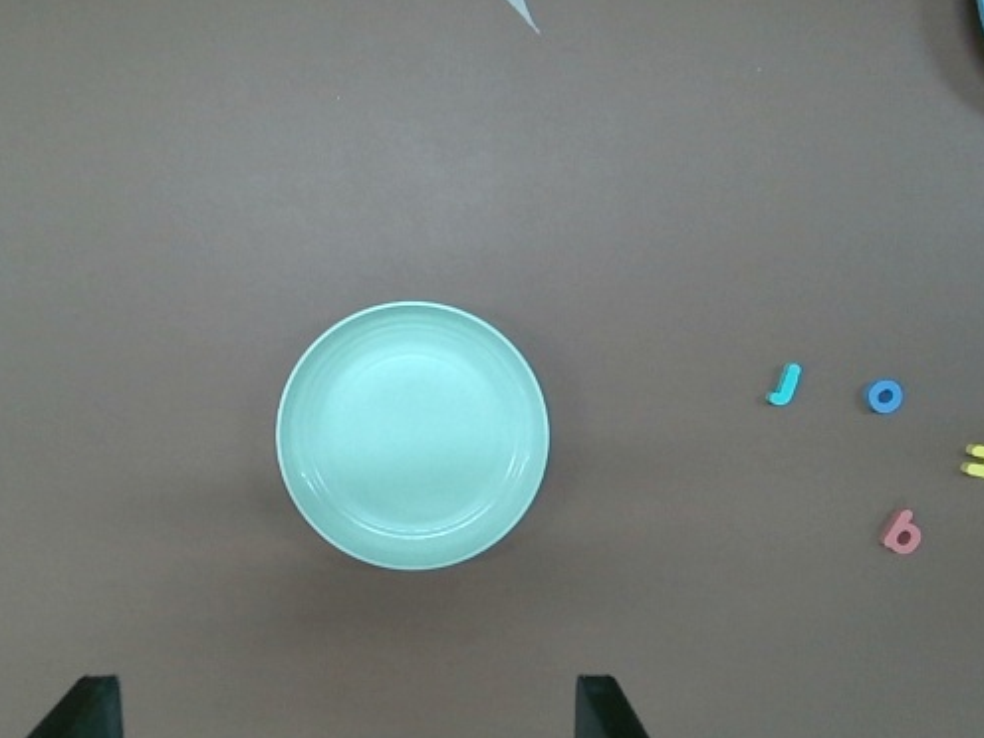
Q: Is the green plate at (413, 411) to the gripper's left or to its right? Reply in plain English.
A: Right!
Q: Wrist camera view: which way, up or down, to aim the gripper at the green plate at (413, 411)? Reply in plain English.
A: It has to go up to point at the green plate at (413, 411).
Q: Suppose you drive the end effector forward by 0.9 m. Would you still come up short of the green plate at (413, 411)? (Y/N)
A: N
